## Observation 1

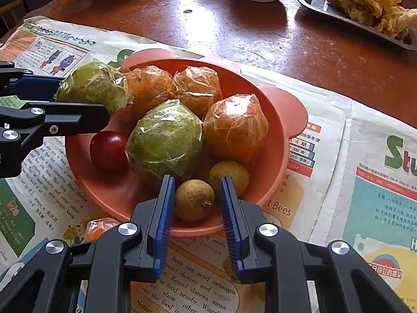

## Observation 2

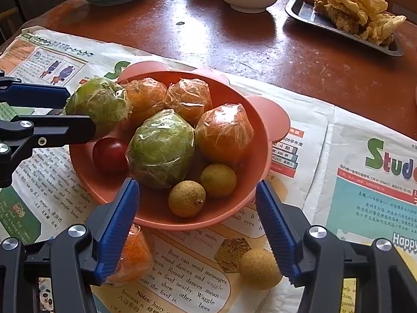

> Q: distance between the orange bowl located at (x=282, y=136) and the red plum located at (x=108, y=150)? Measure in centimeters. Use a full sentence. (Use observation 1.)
From the orange bowl located at (x=282, y=136) to the red plum located at (x=108, y=150) it is 11.2 centimetres.
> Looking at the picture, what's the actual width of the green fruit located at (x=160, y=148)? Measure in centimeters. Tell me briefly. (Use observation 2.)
The green fruit located at (x=160, y=148) measures 4.2 centimetres across.
